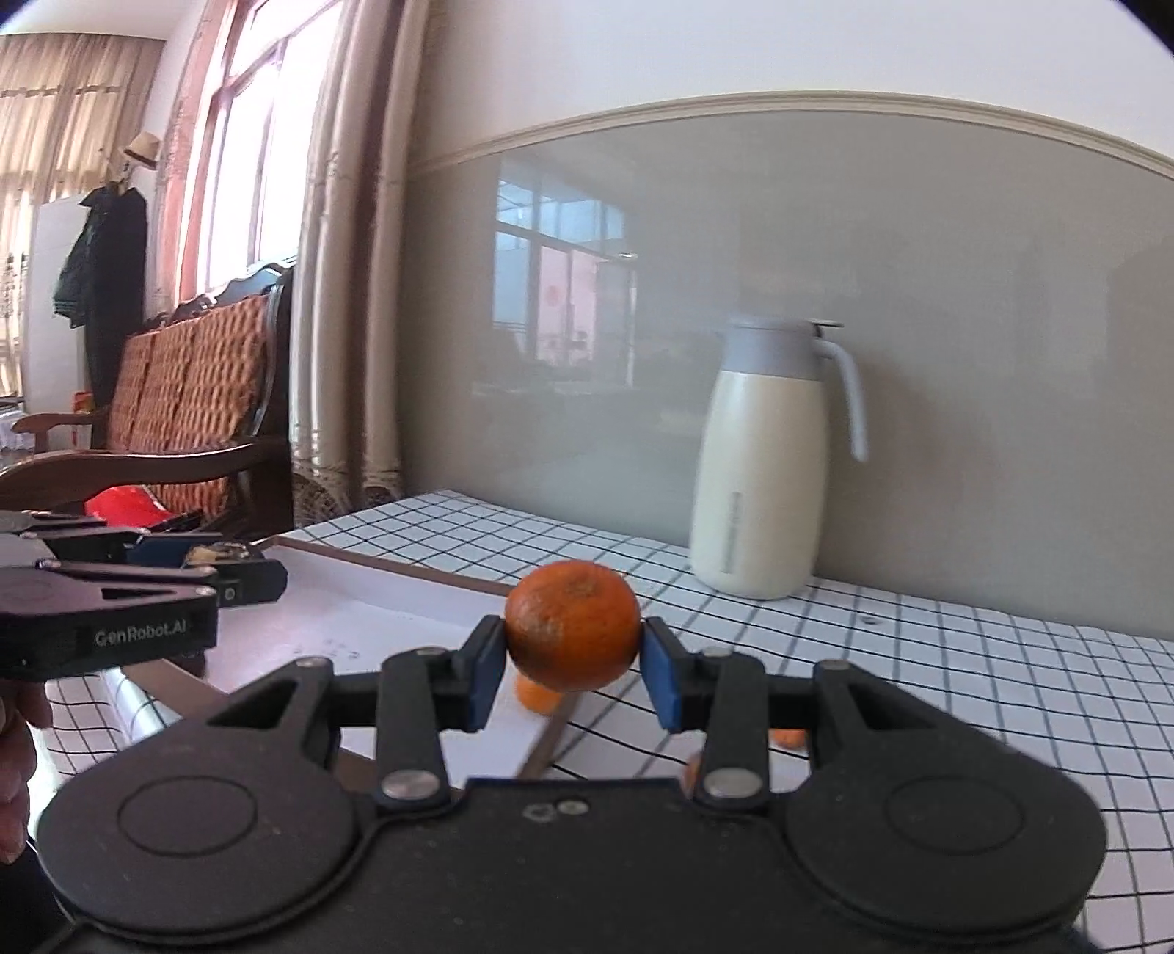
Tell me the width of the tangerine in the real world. 3.3 cm wide.
